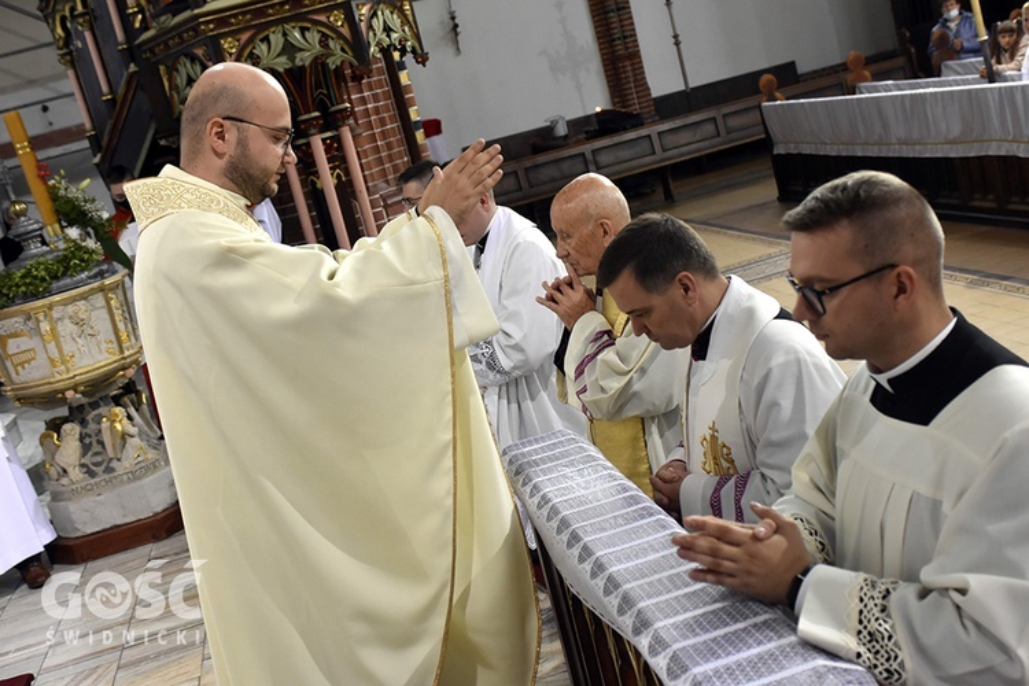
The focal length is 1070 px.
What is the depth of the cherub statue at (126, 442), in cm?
591.4
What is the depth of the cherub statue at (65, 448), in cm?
585.5
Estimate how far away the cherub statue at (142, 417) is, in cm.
633.8
